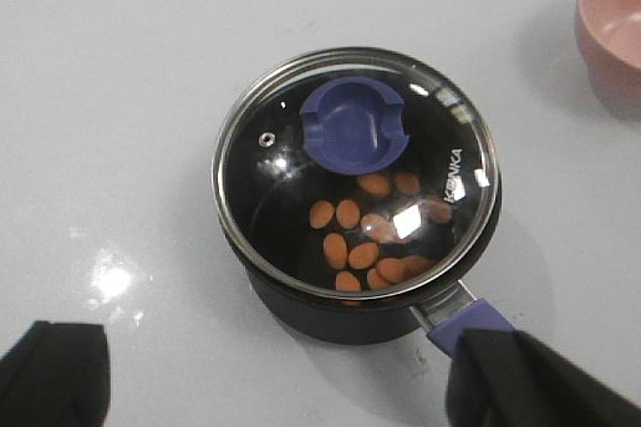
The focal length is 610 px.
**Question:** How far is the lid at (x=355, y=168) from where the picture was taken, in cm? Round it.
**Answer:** I'd say 31 cm.

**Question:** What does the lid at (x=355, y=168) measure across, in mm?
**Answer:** Best guess: 170 mm.

